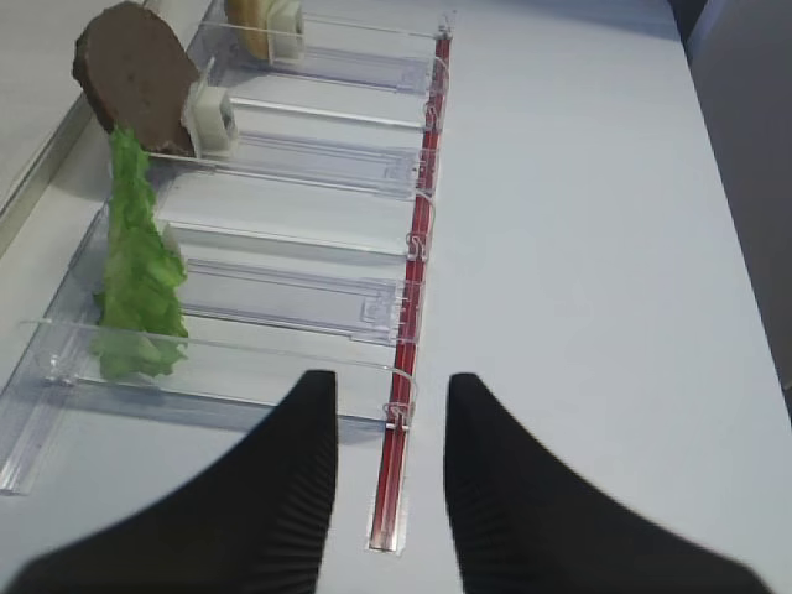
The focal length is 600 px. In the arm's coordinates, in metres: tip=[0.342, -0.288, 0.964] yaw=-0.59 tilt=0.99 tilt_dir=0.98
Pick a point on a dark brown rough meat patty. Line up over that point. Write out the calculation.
Dark brown rough meat patty: at (137, 78)
Spot straight below the gripper: (394, 560)
Error right in the picture ≈ -0.147 m
Error up in the picture ≈ 0.239 m
Picture right, in the arm's axes = (cos(yaw), sin(yaw)) = (cos(-0.59), sin(-0.59)) = (0.831, -0.556)
Picture up, in the arm's axes = (-sin(yaw), cos(yaw)) = (0.556, 0.831)
Move = error right × picture right + error up × picture up = -0.147 × (0.831, -0.556) + 0.239 × (0.556, 0.831) = (0.011, 0.280) m
New position = tip + move = (0.342, -0.288) + (0.011, 0.280) = (0.353, -0.008) m
Length of the move = √(0.011² + 0.280²) = 0.280 m
Lined up before the move (within 0.02 m)? 0.280 ≥ 0.02, so no
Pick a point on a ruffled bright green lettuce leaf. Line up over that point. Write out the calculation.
Ruffled bright green lettuce leaf: at (140, 266)
Spot straight below the gripper: (394, 560)
Error right in the picture ≈ -0.107 m
Error up in the picture ≈ 0.098 m
Picture right, in the arm's axes = (cos(yaw), sin(yaw)) = (cos(-0.59), sin(-0.59)) = (0.831, -0.556)
Picture up, in the arm's axes = (-sin(yaw), cos(yaw)) = (0.556, 0.831)
Move = error right × picture right + error up × picture up = -0.107 × (0.831, -0.556) + 0.098 × (0.556, 0.831) = (-0.034, 0.141) m
New position = tip + move = (0.342, -0.288) + (-0.034, 0.141) = (0.308, -0.147) m
Length of the move = √((-0.034)² + 0.141²) = 0.145 m
Lined up before the move (within 0.02 m)? 0.145 ≥ 0.02, so no
